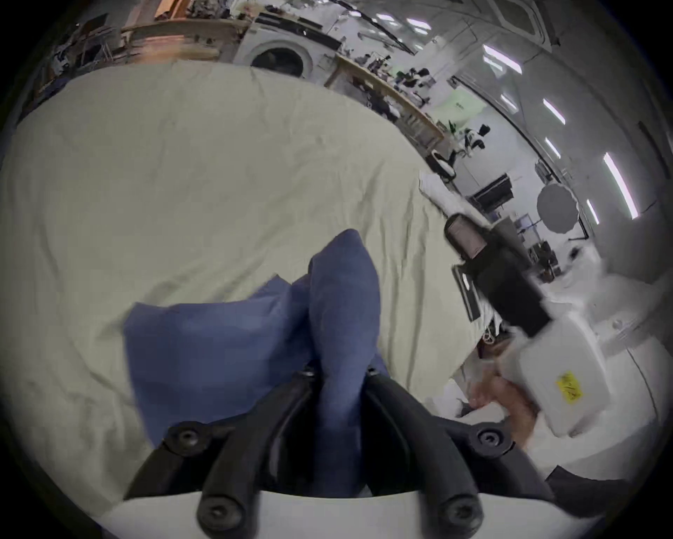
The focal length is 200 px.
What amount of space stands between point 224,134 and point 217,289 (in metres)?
0.27

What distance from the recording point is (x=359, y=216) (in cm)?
34.5

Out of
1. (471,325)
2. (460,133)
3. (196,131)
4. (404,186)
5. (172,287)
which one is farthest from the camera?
(460,133)

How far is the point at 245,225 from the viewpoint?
0.22 metres

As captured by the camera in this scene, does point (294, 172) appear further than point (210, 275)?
Yes

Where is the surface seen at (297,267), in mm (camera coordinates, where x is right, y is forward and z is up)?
(-48, 238, 3)

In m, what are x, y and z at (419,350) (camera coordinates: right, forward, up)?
(0.135, 0.293, -0.131)

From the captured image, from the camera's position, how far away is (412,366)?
27.3 centimetres

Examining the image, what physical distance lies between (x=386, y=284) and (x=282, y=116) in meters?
0.43

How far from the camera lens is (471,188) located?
12.304 ft

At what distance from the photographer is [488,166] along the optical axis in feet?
10.73

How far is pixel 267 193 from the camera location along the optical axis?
0.838 ft

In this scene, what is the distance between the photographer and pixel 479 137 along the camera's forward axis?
8.285 feet

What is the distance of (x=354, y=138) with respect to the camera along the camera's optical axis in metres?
0.49

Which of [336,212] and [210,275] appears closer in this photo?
[210,275]

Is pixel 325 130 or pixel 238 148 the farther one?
pixel 325 130

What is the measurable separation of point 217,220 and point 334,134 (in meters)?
0.40

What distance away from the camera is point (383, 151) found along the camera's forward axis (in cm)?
56.8

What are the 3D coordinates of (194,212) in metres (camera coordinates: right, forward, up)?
(-0.164, 0.187, 0.066)

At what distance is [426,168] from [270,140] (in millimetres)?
770

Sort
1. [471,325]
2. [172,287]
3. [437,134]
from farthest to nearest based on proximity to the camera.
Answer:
[437,134], [471,325], [172,287]

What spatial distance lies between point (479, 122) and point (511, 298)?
203.38 inches

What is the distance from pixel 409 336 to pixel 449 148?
4.60 metres
